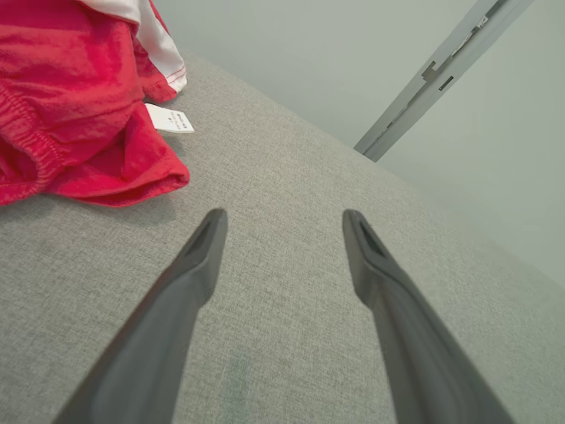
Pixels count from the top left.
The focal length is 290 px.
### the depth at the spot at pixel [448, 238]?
It's 38.5cm away.

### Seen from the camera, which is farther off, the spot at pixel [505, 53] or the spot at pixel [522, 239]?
The farther one is the spot at pixel [522, 239].

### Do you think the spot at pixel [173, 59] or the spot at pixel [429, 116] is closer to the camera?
The spot at pixel [173, 59] is closer to the camera.

